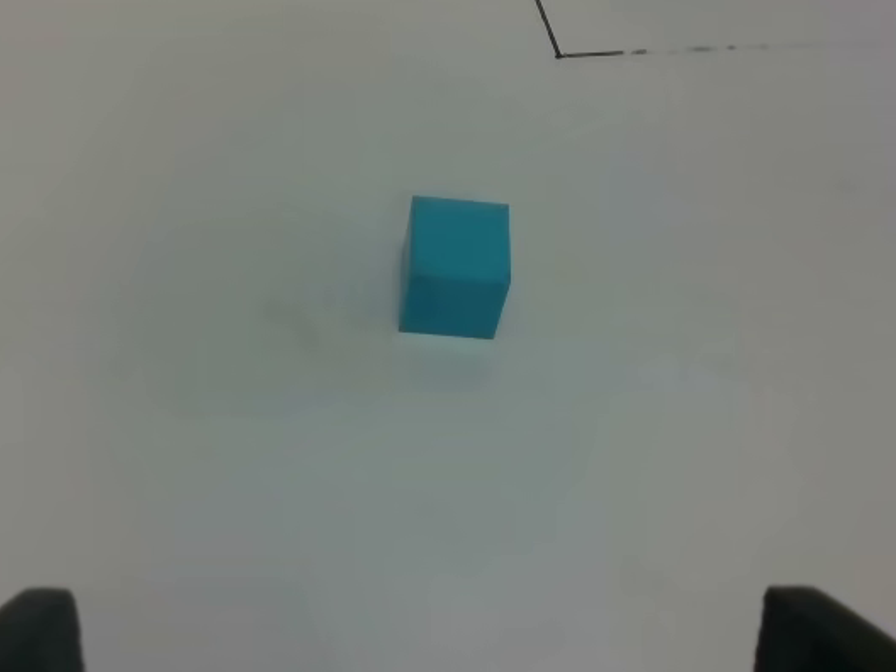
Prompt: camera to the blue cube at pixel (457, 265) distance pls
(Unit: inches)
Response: 15.5 in

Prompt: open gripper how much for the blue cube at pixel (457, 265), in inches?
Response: 1.7 in

